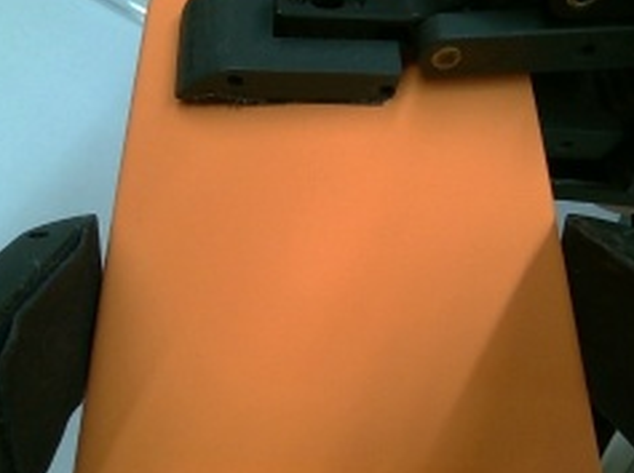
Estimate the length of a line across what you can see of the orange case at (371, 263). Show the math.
Physical size ≈ 6.9 cm
Endpoints: (108, 263), (560, 263)
Apparent size = 560 − 108 = 452 px
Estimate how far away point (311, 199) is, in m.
0.092
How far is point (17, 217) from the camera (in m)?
0.231
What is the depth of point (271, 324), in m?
0.084
